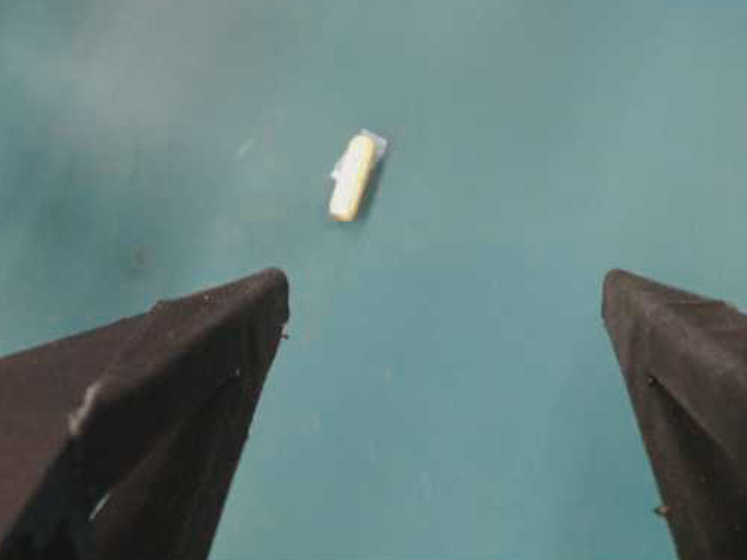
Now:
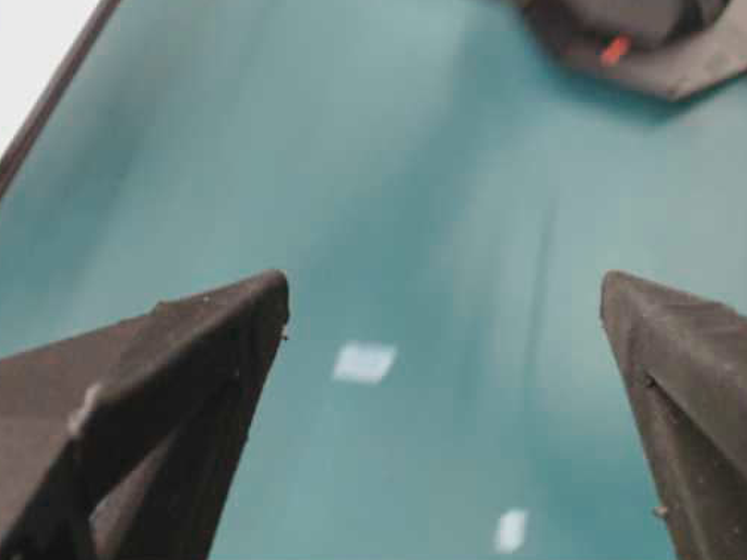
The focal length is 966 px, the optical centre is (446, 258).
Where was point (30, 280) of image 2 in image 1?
out of view
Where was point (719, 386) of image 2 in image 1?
on the gripper
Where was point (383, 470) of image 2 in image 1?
[716, 79]
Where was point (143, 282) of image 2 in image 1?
out of view
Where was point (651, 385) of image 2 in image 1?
on the gripper
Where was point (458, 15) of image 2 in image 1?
out of view
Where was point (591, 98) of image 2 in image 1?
out of view
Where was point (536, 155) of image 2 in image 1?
out of view
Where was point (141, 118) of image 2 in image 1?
out of view
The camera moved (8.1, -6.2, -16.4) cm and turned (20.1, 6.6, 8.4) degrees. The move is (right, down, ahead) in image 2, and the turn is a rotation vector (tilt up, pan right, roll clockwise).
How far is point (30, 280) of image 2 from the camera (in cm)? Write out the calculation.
Match in image 1: out of view, so can't triangulate
Depth by eye ≈ 50.4 cm
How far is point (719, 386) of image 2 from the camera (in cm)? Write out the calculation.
Match in image 1: it moves with the camera, so can't triangulate
Depth by eye ≈ 10.2 cm
